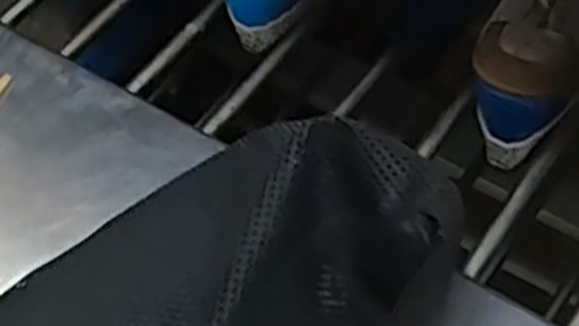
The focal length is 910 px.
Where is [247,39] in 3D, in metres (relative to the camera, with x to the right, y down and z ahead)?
(-0.028, -0.084, 0.618)

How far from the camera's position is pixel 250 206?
1.261 ft

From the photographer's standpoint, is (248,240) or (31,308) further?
(31,308)

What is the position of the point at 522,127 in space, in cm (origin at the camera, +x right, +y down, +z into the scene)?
(13.5, -2.1, 51.6)

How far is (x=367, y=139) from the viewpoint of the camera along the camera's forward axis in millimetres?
381

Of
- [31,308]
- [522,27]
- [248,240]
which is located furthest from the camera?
[522,27]

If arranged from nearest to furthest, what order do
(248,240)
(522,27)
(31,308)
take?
1. (248,240)
2. (31,308)
3. (522,27)

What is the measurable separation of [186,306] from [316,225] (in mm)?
67

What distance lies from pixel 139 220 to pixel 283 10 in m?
0.23

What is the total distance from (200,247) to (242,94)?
0.23 m

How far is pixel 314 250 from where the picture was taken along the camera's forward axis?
1.323ft

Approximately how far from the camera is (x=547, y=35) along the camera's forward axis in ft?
1.68

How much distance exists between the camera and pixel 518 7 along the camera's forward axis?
53.1 centimetres

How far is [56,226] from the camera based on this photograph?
0.51 m

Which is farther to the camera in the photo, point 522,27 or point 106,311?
point 522,27

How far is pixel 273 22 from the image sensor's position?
614 mm

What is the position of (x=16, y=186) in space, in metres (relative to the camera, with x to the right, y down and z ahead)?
(-0.151, 0.013, 0.517)

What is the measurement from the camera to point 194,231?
1.318 ft

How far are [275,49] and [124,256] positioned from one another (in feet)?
0.82

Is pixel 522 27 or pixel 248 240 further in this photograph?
pixel 522 27

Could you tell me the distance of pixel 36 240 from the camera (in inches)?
19.82

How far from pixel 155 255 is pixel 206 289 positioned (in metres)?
0.04
